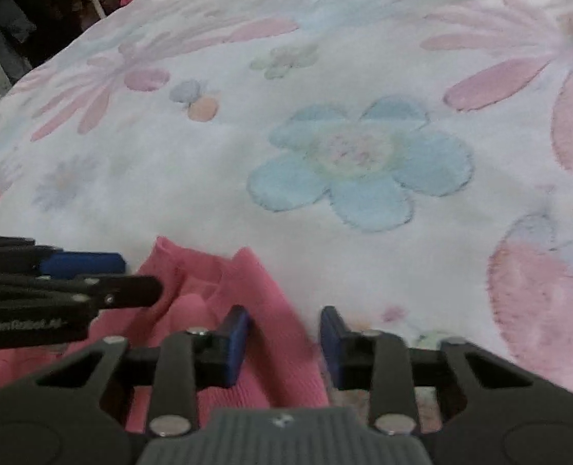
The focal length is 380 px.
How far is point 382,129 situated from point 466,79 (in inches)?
3.43

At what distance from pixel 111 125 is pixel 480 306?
1.220 ft

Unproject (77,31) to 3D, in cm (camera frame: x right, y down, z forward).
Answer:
(-124.2, -119.0, 180.4)

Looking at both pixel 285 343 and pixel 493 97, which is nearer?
pixel 285 343

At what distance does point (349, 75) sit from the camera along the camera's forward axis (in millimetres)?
297

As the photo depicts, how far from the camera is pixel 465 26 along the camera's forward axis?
0.310 m

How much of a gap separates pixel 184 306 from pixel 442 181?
6.23 inches

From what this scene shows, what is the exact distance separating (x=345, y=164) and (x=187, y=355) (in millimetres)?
182

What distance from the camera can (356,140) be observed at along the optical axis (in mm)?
250

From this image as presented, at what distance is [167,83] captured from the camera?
38.9 centimetres

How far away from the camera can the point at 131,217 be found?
0.259m

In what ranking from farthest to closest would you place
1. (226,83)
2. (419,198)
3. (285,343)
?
(226,83) > (419,198) > (285,343)

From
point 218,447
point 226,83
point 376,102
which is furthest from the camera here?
point 226,83

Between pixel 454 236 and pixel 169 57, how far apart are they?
1.410 ft

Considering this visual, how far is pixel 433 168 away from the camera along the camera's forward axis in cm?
22.0

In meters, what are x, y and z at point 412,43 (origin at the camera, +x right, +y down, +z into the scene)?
(0.115, -0.171, 0.306)

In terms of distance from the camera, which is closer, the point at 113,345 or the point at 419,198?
the point at 113,345

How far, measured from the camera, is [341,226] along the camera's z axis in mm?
209

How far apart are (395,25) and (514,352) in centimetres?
33.4

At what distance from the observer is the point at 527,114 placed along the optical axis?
0.223 m

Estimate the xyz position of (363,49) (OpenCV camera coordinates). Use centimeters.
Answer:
(7.1, -16.8, 32.1)

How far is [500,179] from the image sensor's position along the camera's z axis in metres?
0.201

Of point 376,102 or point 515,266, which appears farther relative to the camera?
point 376,102
